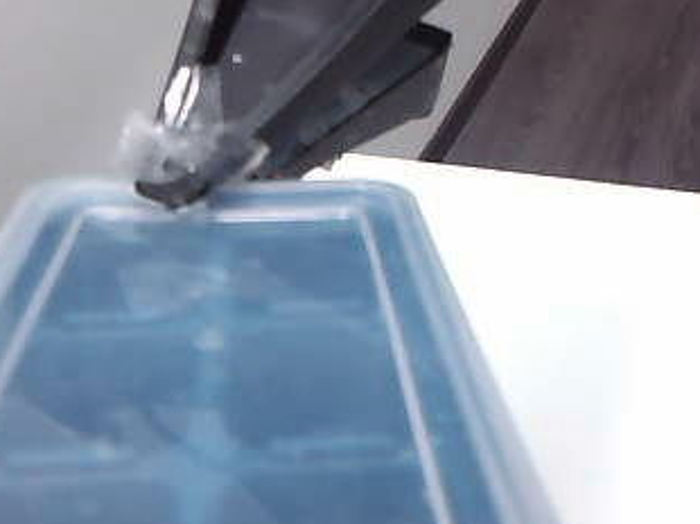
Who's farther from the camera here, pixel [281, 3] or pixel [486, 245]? Pixel [486, 245].
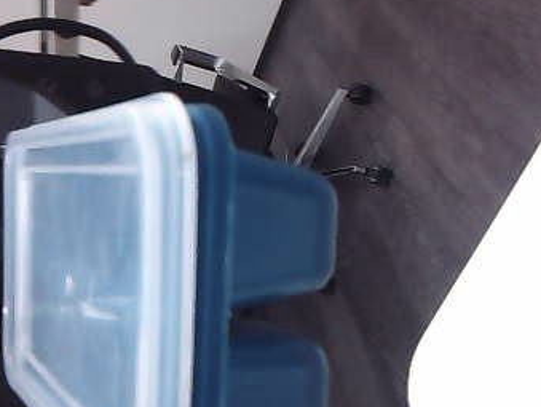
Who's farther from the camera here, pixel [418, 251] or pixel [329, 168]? Pixel [329, 168].
